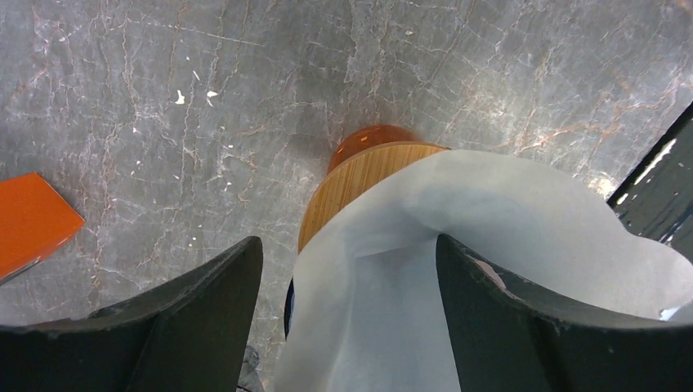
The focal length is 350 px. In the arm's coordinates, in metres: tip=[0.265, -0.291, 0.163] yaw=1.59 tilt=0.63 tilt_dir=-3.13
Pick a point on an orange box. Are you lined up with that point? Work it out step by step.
Orange box: pixel (42, 222)
Going straight down, the gripper lands at: (348, 174)
Gap right in the picture ~ -0.233 m
Gap up in the picture ~ -0.028 m
Picture right, in the arm's axes = (cos(yaw), sin(yaw)) = (cos(1.59), sin(1.59)) = (-0.019, 1.000)
Picture up, in the arm's axes = (-sin(yaw), cos(yaw)) = (-1.000, -0.019)
Move = gap right * picture right + gap up * picture up = -0.233 * (-0.019, 1.000) + (-0.028) * (-1.000, -0.019) = (0.032, -0.232) m
Goal = tip + move = (0.265, -0.291) + (0.032, -0.232) = (0.297, -0.523) m
Length of the move = sqrt(0.032**2 + (-0.232)**2) = 0.234 m
Lined up (within 0.02 m)? 0.234 >= 0.02, so no
